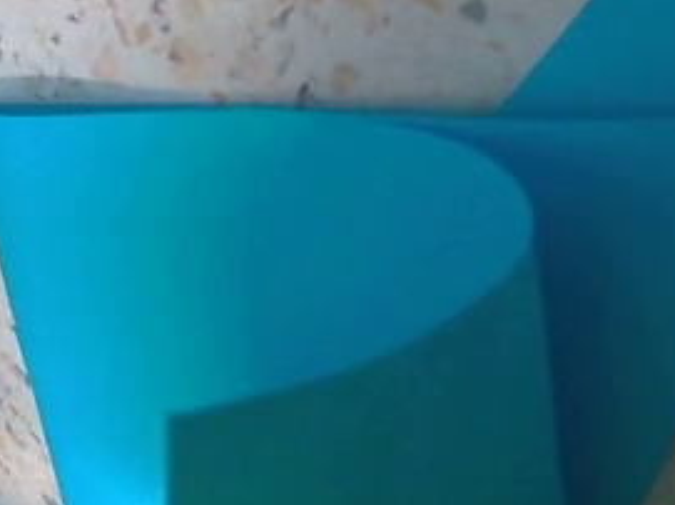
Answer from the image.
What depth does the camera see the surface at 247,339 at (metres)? around 0.084 m
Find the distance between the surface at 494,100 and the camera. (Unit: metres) around 0.064 m
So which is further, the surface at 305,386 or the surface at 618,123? the surface at 305,386
